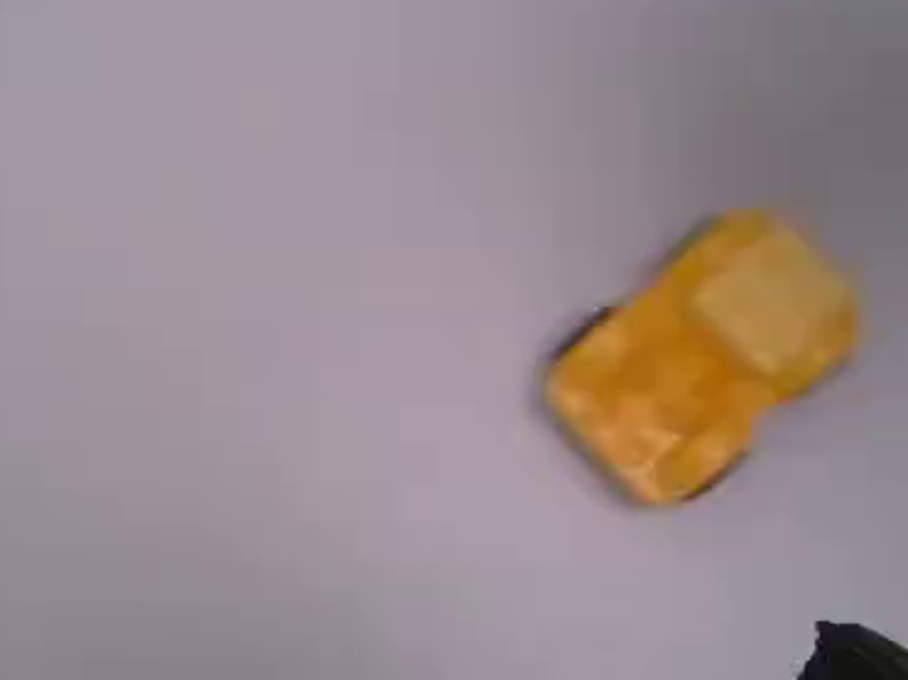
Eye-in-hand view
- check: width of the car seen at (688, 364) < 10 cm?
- yes
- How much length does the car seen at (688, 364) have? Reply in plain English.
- Looks like 9.3 cm.
